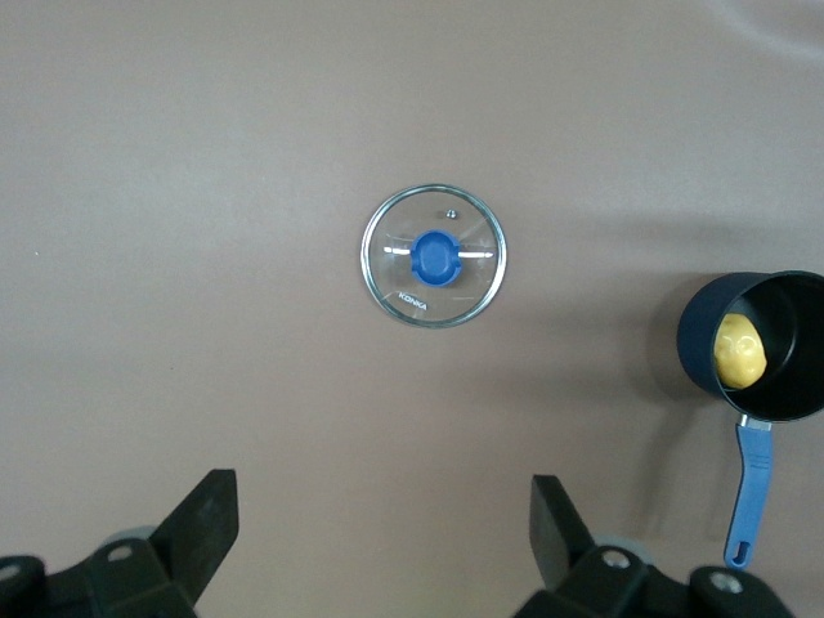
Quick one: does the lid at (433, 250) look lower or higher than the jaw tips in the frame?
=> Higher
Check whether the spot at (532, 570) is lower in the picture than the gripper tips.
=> Yes
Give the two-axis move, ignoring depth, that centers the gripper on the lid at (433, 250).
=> Right 2.8 centimeters, then up 9.8 centimeters
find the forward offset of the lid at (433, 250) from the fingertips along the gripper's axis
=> Around 39.3 centimeters
